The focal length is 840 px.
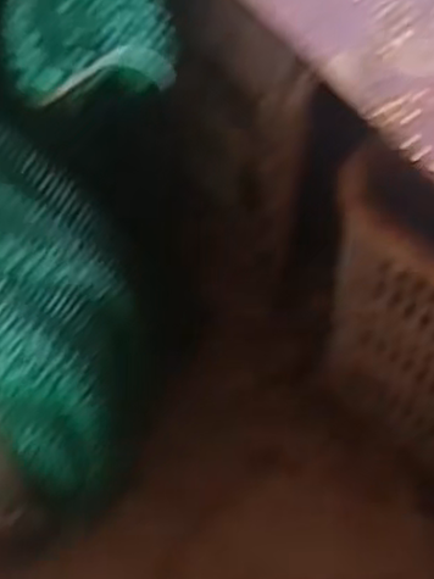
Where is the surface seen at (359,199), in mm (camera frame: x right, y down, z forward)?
(95, -60, 561)

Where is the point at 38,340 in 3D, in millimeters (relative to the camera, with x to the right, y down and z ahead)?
(-114, 34, 553)

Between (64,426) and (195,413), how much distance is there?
0.713 feet

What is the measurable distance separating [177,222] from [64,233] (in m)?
0.178

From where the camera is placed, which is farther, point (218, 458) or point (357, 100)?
point (218, 458)

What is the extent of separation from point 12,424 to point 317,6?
322 millimetres

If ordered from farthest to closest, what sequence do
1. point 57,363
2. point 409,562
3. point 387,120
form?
point 409,562 → point 57,363 → point 387,120

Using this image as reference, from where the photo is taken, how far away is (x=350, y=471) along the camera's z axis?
0.762 meters

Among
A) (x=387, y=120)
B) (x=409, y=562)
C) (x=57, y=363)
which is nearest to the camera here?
(x=387, y=120)

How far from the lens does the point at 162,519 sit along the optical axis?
28.73 inches

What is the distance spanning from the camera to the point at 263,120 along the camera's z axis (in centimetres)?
62.6

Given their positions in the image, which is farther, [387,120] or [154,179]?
[154,179]

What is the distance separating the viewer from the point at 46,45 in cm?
54.2

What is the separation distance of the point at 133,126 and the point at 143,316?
6.42 inches

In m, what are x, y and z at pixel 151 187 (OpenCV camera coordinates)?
(-0.055, -0.087, 0.747)

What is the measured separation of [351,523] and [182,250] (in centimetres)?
29.3

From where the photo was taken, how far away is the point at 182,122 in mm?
725

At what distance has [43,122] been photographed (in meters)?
0.639

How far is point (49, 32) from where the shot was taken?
540mm

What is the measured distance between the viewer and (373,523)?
0.745 m

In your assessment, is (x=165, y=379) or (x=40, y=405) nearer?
(x=40, y=405)

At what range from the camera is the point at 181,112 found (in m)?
0.718

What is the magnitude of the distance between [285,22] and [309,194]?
150 millimetres
